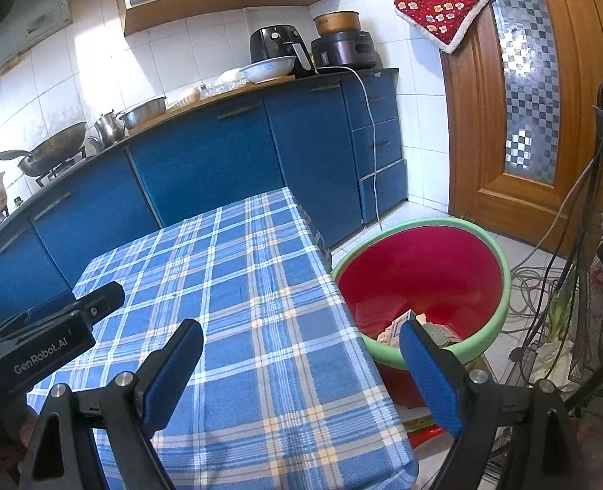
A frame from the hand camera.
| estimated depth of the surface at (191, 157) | 74 cm |
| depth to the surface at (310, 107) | 93 cm |
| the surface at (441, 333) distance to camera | 40 cm |
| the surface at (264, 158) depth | 90 cm |
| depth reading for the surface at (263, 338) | 26 cm |
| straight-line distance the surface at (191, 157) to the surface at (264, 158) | 26 cm |
